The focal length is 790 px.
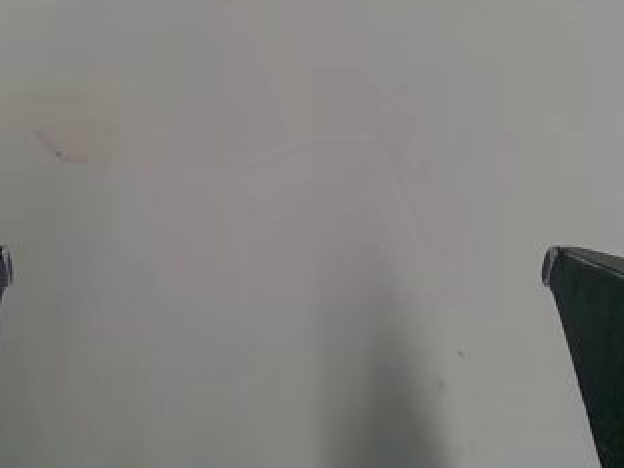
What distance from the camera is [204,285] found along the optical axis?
134 mm

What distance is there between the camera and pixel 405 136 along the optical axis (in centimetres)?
17.0

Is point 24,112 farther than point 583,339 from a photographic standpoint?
Yes

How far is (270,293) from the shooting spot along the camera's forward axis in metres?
0.137

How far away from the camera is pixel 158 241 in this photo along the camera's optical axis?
0.450 ft

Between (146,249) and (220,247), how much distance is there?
1.3cm

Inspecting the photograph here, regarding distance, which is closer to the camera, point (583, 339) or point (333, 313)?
point (583, 339)

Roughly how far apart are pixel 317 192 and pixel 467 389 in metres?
0.047

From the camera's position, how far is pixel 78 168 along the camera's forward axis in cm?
14.3

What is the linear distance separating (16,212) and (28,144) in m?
0.017

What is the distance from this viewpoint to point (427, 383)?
0.134m

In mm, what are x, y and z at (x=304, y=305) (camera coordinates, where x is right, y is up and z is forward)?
(-2, -12, 137)

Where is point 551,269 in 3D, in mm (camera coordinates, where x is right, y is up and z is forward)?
(31, -5, 105)

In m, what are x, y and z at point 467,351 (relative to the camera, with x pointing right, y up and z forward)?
(0.027, -0.020, 0.139)

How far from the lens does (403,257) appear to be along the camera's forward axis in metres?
0.149

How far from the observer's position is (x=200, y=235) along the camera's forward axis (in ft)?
0.462

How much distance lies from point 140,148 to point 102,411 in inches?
2.18

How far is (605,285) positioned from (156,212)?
3.12 inches

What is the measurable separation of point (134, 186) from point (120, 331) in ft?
0.104

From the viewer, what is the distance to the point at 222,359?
12.6 cm
